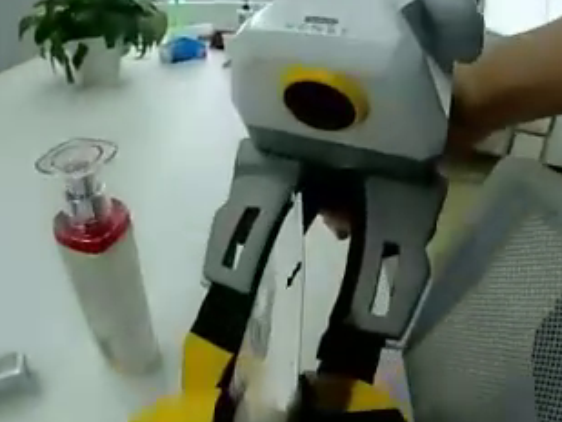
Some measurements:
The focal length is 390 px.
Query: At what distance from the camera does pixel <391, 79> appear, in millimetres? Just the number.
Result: 96
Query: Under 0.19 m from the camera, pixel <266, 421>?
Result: yes
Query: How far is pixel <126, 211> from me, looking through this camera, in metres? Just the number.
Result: 0.202
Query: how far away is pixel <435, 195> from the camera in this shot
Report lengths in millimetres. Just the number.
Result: 139
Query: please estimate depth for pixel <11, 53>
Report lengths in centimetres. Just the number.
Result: 218.2
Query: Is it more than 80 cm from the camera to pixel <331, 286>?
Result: no
